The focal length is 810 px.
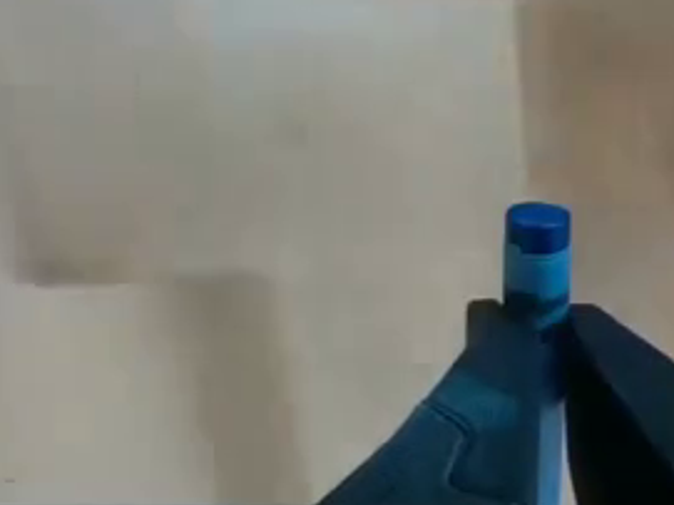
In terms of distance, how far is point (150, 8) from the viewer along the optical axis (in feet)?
0.442

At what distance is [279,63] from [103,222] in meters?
0.043

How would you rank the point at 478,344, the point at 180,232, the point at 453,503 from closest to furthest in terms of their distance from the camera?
the point at 453,503 < the point at 478,344 < the point at 180,232

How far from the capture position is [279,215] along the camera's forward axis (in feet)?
0.472

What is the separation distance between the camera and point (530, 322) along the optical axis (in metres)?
0.096

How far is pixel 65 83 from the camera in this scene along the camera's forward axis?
14.2cm

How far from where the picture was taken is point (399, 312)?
5.78 inches

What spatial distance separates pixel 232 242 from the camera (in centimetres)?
14.8

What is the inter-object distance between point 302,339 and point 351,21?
0.058 metres

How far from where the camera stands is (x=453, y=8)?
0.125m

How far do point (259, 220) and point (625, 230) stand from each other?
0.063 m

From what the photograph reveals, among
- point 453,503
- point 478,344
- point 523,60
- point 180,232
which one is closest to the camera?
point 453,503

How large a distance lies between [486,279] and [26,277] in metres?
0.082

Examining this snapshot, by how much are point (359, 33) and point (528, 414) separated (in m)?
0.077

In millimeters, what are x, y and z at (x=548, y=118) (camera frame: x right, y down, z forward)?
(35, -22, 129)

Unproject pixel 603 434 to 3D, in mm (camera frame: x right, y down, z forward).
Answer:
(27, 18, 79)

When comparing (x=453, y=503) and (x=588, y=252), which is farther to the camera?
(x=588, y=252)

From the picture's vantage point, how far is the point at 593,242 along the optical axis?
0.444 ft

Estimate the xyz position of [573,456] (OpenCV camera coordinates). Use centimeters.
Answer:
(2.8, 2.4, 9.2)

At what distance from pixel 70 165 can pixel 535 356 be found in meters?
0.094

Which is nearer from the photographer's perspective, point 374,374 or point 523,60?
point 523,60

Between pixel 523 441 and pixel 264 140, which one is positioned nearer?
pixel 523 441

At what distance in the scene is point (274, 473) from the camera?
164 millimetres
